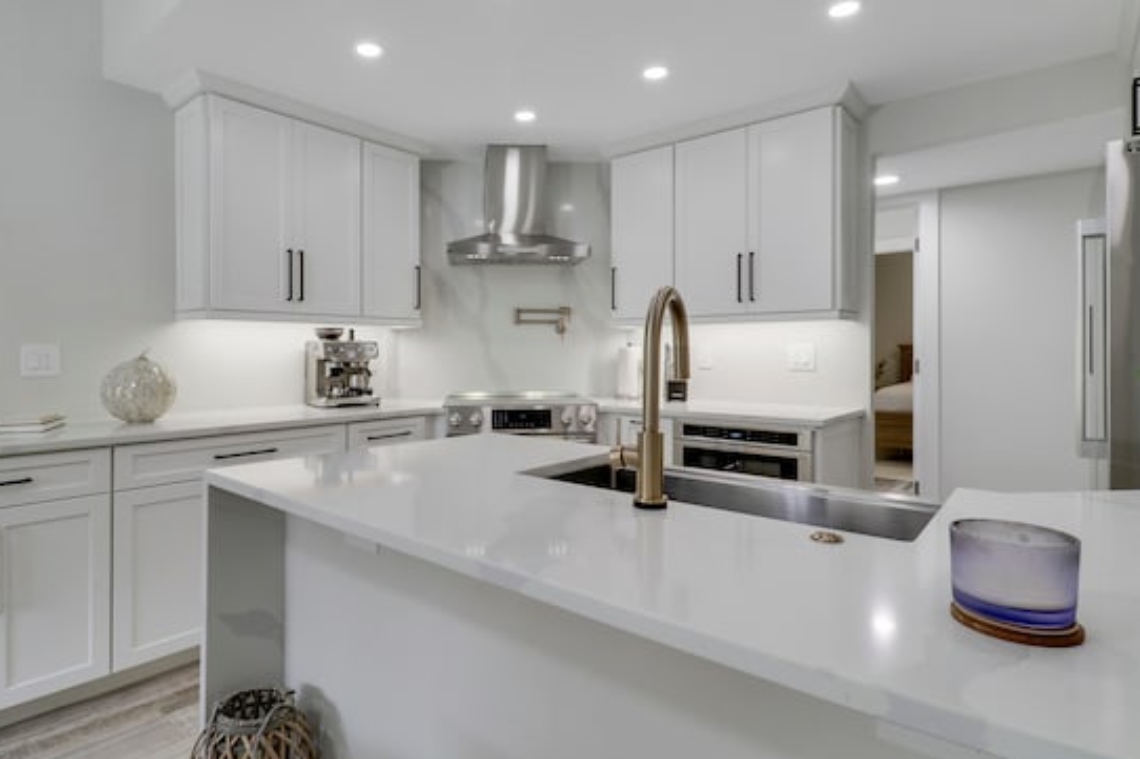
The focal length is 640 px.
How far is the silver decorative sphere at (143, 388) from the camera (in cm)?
257.0
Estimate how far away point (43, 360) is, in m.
2.668
